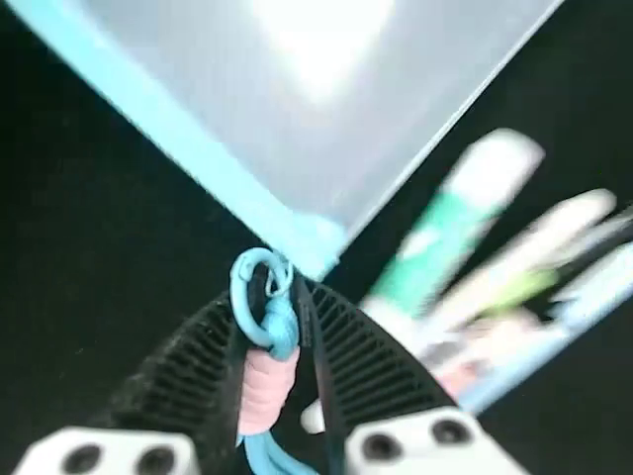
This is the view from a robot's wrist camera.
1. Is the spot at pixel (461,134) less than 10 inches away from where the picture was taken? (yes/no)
Yes
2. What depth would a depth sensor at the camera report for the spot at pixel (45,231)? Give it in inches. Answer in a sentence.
It's roughly 6 inches from the lens.
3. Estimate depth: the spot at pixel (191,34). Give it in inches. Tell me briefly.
Maybe 6 inches.
